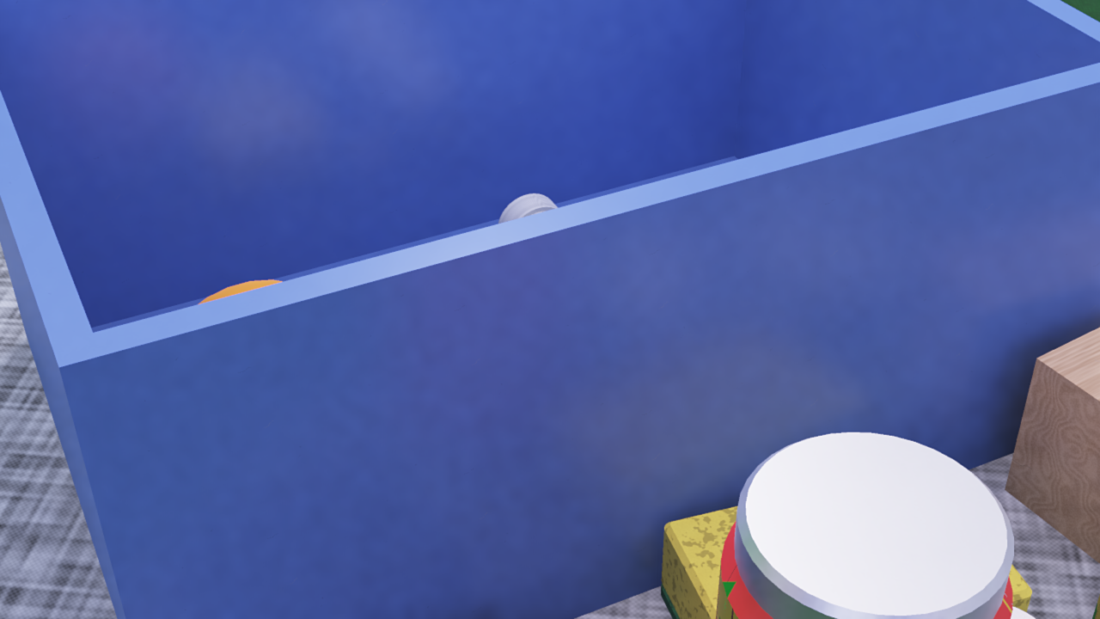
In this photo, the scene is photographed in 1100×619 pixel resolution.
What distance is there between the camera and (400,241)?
2.356 ft

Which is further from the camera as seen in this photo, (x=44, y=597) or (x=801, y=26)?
(x=801, y=26)

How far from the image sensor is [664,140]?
0.76m

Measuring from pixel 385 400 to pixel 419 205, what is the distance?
28.9cm

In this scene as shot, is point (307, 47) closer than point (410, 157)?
Yes

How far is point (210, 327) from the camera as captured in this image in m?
0.39

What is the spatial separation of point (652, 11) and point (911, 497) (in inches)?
15.73

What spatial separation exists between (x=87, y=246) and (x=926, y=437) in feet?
1.20

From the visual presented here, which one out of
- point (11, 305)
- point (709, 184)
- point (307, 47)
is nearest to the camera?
point (709, 184)

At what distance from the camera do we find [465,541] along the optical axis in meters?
0.48

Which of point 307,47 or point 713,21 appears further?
point 713,21

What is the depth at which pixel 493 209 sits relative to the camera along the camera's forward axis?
0.73 metres

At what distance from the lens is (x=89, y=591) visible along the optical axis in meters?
0.54

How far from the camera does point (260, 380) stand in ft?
1.34

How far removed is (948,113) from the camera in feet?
1.58

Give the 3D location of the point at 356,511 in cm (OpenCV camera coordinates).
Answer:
(-6.0, 6.3, 45.3)

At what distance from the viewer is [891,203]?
1.591 ft

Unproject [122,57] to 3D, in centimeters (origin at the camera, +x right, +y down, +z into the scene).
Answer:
(-17.6, -10.4, 60.5)

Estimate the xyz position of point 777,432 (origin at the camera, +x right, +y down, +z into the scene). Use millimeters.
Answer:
(81, 44, 524)

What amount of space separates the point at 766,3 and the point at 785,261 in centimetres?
27.5

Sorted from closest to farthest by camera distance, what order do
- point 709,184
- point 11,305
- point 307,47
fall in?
1. point 709,184
2. point 307,47
3. point 11,305

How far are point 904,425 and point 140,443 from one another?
29.1 centimetres

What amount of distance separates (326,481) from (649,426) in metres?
0.11
